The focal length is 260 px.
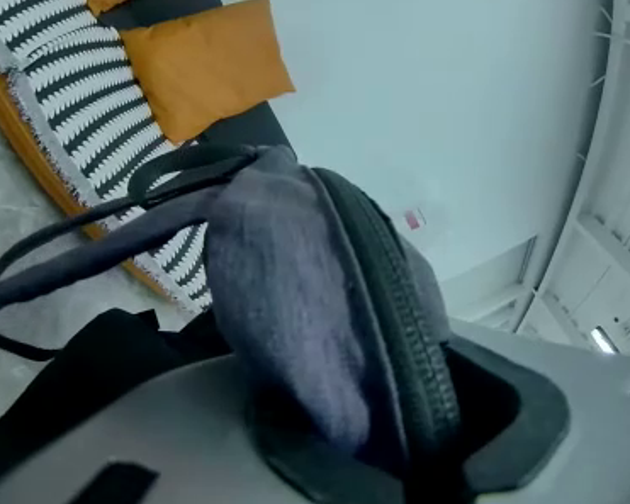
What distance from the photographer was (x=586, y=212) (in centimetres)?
165.7

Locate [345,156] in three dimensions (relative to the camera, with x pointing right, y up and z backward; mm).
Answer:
(142, 484, -1252)

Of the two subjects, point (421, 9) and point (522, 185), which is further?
point (522, 185)

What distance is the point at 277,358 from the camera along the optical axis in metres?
0.079

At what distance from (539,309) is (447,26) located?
4.700 m

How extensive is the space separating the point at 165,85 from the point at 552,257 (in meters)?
3.910

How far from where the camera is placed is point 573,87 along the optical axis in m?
0.873

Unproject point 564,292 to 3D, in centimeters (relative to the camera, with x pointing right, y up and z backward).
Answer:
(351.1, -83.4, -266.8)

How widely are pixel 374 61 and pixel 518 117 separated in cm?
101.4

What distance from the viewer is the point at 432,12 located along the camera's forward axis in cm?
70.5

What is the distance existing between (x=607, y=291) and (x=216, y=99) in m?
3.911

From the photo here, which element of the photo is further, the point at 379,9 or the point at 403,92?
the point at 403,92

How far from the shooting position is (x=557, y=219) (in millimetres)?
1908

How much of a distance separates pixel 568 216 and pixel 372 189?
93.25 inches

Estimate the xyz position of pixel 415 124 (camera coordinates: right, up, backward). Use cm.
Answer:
(49.1, 64.8, -112.4)

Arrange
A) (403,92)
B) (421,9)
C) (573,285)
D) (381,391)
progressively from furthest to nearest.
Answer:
(573,285), (403,92), (421,9), (381,391)

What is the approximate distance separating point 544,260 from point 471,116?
2.765 meters

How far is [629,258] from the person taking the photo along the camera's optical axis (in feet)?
4.330

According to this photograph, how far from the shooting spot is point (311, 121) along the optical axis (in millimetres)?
1100

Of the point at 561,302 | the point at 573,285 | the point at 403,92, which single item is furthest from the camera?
the point at 561,302

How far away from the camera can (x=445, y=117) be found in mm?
1093

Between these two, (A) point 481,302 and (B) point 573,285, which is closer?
(B) point 573,285

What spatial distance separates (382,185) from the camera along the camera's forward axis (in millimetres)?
1407
